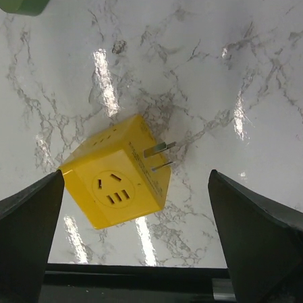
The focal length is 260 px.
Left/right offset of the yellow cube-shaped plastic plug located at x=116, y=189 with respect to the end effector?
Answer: left by 13 mm
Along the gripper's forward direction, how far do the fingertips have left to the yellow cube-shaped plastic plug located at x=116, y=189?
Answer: 12 mm
